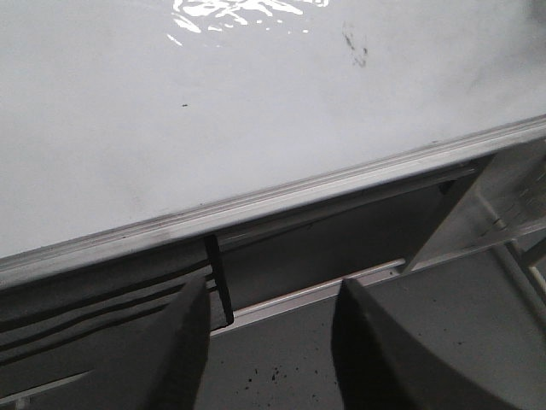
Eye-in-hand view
What's the camera depth reading for the spot at pixel [492, 339]? In centimeters, please. Digits only.
109.5

depth from camera for the spot at pixel [293, 84]
In centimeters, please. Digits only.
26.6

What is the distance between the camera and the spot at pixel [99, 52]? In centimeters, please. Digits only.
22.9

